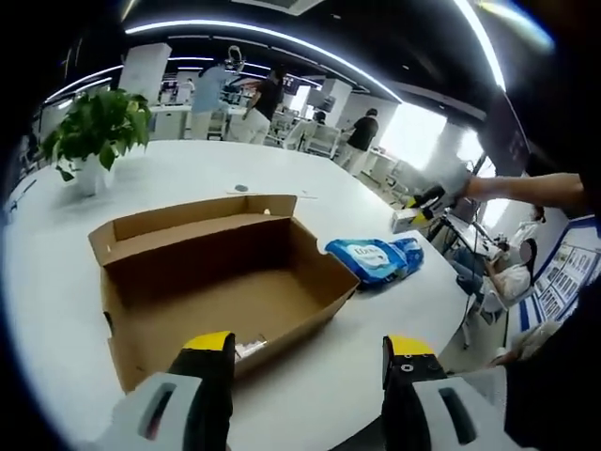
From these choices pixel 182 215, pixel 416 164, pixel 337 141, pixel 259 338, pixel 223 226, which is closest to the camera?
pixel 259 338

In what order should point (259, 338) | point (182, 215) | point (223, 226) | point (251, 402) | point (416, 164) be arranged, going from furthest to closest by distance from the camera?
point (416, 164)
point (182, 215)
point (223, 226)
point (259, 338)
point (251, 402)

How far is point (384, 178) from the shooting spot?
12.874 feet

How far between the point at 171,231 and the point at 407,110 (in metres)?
5.320

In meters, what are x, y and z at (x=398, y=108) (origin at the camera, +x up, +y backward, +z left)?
(3.412, -3.722, -2.230)

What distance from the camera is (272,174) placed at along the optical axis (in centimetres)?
67.9

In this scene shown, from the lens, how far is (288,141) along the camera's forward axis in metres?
2.357

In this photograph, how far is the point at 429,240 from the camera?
97.2cm

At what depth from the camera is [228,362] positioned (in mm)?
75

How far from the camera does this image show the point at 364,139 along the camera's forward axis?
9.527ft

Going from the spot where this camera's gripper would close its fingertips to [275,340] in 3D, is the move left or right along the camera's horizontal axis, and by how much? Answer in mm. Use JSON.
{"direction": "left", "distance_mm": 29}

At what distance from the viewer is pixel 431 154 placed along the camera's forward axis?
11.200 feet

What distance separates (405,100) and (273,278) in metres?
5.303

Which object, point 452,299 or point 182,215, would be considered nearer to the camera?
point 182,215

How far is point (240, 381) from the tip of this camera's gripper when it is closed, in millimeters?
145

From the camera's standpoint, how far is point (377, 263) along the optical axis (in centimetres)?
38.0

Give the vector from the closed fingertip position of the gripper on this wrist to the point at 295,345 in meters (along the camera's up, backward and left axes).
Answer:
(-0.086, -0.120, 0.017)

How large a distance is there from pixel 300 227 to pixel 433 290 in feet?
1.370

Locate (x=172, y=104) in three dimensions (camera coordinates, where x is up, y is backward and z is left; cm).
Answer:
(327.5, -288.9, 321.3)

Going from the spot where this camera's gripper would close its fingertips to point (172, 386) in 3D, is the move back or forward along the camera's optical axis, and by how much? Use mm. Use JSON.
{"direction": "back", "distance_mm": 83}

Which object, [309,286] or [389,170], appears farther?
[389,170]

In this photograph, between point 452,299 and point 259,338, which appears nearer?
point 259,338

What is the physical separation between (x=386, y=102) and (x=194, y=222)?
18.331 ft

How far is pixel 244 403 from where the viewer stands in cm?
16.0

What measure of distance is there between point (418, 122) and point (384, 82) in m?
1.245

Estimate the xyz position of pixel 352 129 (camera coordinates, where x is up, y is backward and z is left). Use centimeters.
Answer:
(194.6, -287.4, -72.4)

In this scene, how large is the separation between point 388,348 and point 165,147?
3.229 feet
